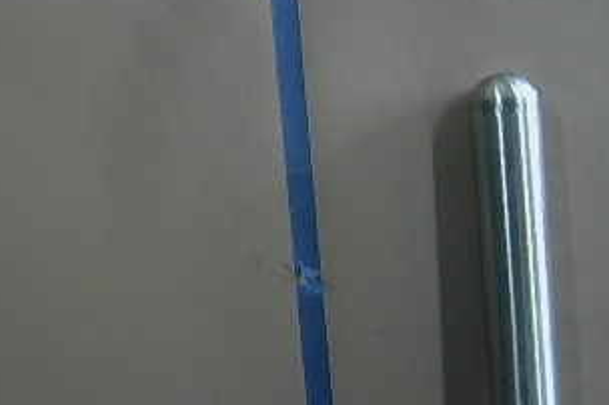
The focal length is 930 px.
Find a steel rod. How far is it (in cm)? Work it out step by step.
Pixel: (519, 309)
Opposite edges: (485, 314), (553, 310)
Size in pixels = sqrt((553 - 485)^2 + (314 - 310)^2) = 68 px
Physical size ≈ 2.4 cm
Depth = focal length * physical size / size in pixels = 930 * 2.4 / 68 = 32.8 cm
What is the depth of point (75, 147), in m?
0.354
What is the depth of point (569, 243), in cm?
35.0
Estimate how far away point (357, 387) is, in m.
0.355
